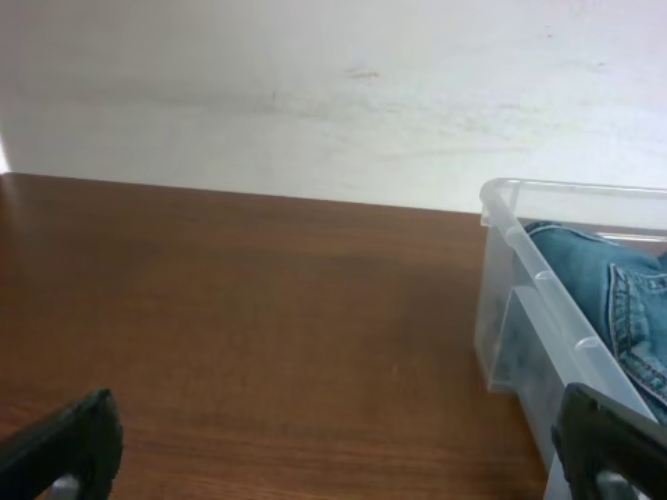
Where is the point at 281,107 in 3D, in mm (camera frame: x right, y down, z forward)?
(-67, -183, 582)

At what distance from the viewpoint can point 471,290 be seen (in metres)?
0.451

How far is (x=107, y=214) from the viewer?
0.564 metres

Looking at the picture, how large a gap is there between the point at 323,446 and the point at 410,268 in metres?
0.240

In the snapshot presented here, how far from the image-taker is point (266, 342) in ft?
1.224

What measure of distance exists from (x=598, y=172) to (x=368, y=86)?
31.5cm

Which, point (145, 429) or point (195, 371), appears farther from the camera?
point (195, 371)

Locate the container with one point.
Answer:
(507, 300)

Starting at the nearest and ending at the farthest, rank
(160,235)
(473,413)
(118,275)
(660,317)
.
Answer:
(660,317), (473,413), (118,275), (160,235)

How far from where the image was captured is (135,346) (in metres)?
0.362

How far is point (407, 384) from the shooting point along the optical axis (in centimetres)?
33.9

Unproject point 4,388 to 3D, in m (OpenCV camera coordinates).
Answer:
(-0.232, 0.098, 0.321)

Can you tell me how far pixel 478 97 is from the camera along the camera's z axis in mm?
547

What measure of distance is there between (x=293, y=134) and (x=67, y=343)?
36.4cm

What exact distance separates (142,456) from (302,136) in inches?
16.89

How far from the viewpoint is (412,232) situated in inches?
21.97

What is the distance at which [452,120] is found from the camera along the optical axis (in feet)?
1.848

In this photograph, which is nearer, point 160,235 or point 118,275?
point 118,275

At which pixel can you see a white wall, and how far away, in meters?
(313, 84), 0.563 meters
